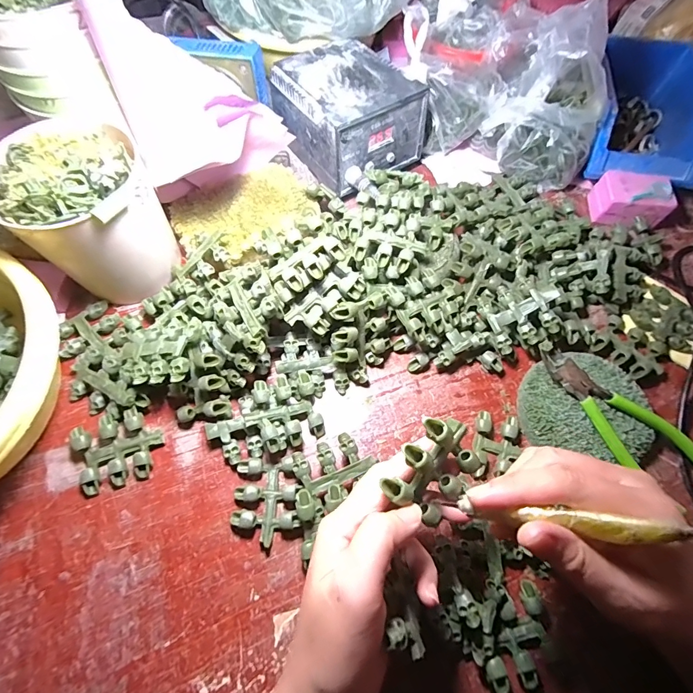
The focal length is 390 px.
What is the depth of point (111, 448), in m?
0.30
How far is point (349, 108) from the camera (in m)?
0.39
